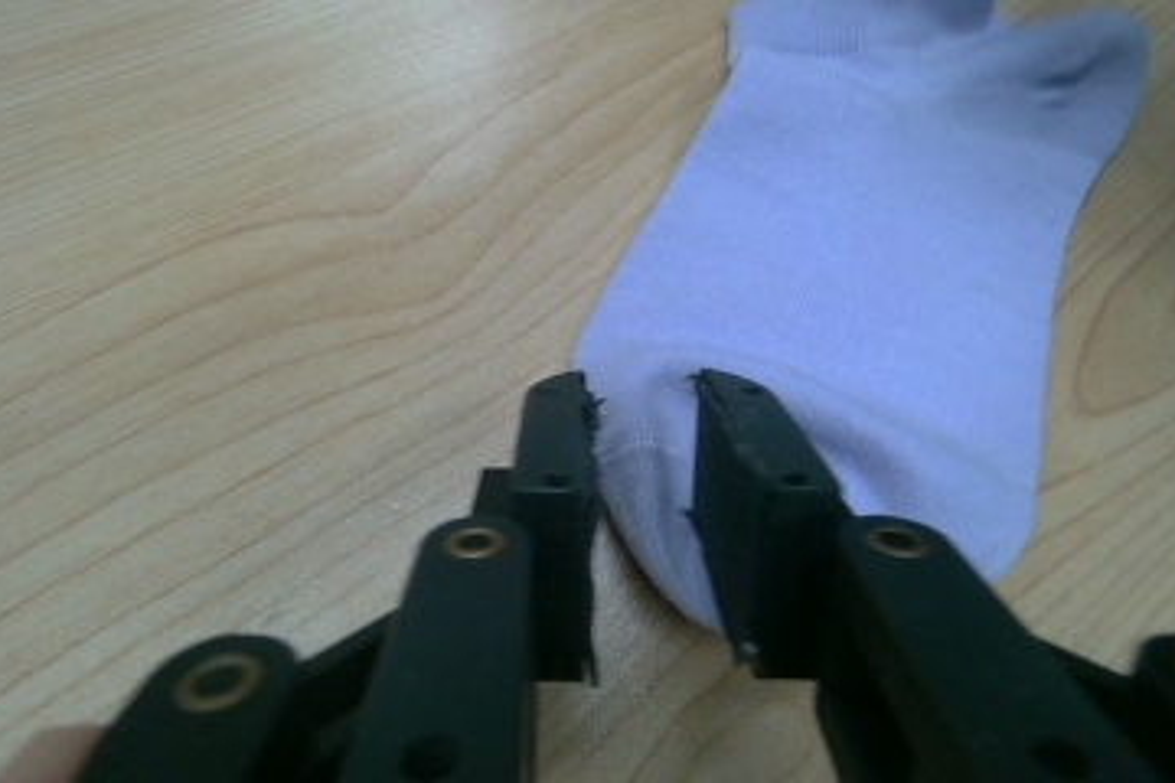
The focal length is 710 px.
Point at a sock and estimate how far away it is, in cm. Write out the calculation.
Position in the image: (840, 269)
Endpoints: (632, 250), (1047, 353)
Size in the image = sqrt((1047 - 632)^2 + (353 - 250)^2) = 428 px
Actual size ≈ 8.3 cm
Distance = focal length * actual size / size in the image = 710 * 8.3 / 428 = 13.8 cm
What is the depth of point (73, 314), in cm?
12.7
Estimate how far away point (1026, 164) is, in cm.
16.0
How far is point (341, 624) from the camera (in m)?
0.105
